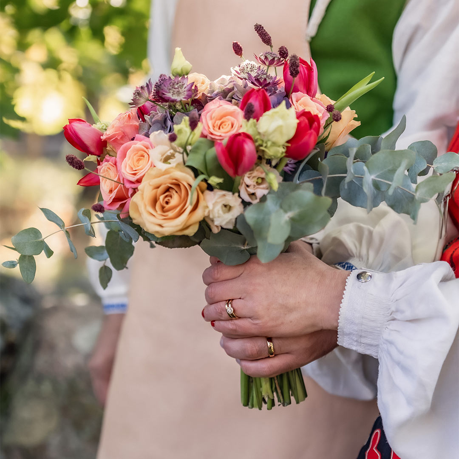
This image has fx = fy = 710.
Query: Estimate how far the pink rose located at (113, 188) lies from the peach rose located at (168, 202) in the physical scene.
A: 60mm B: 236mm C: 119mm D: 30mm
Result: A
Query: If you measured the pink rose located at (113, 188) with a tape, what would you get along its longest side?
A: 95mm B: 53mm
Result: B
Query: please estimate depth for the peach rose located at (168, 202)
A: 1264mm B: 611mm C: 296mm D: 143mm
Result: B
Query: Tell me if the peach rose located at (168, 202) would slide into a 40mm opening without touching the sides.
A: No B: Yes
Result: A
